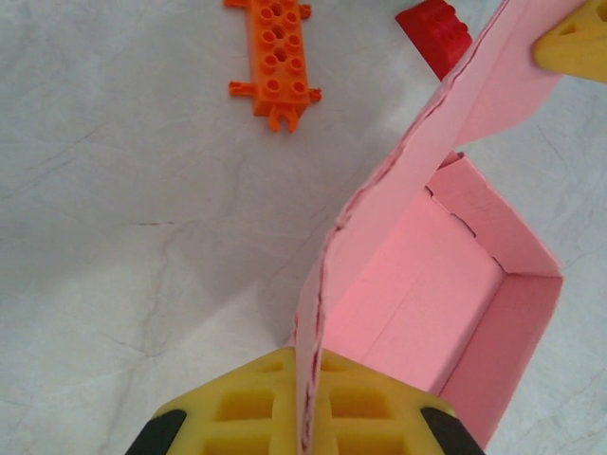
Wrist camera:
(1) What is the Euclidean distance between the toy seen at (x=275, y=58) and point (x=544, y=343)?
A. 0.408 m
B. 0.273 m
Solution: B
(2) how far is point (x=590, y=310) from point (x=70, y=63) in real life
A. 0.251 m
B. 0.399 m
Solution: B
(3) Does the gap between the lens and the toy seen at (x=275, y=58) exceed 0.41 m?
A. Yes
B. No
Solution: B
